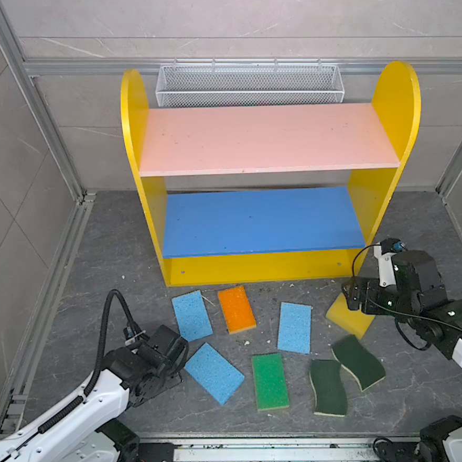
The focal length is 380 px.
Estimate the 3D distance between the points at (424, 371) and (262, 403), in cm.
37.9
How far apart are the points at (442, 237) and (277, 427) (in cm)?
71.8
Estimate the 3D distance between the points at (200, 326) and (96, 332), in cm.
25.6
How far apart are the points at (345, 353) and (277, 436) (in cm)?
23.3
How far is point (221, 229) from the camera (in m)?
0.94
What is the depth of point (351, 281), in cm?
74.0
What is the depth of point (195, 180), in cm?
124.6
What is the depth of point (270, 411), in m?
0.81
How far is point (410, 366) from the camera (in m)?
0.88
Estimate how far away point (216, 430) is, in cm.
79.5
